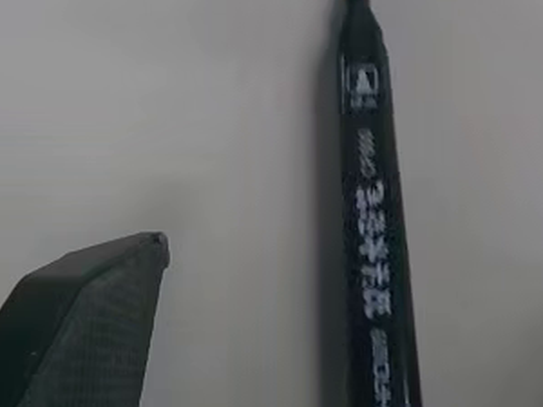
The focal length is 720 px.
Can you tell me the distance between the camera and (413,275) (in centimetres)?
10.3

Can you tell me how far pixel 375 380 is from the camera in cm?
8.8

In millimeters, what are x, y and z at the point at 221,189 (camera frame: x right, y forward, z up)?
(-8, 117, 2)

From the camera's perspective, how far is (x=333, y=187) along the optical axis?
0.11m

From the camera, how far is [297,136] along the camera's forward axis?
12.0cm

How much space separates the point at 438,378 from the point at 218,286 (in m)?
0.04

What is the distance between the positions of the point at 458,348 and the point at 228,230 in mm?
39

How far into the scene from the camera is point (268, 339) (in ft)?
0.33

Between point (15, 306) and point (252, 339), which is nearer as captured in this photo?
point (15, 306)

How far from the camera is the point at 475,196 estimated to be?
0.11 m

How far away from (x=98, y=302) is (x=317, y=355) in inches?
1.35

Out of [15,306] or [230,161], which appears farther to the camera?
[230,161]

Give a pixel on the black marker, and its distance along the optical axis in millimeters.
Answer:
[371, 310], 93 millimeters

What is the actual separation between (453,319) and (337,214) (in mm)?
25

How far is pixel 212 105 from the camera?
4.96 inches

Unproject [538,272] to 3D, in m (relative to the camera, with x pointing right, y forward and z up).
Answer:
(0.038, 0.099, -0.010)

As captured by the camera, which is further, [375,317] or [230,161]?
[230,161]

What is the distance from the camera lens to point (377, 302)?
0.306 feet
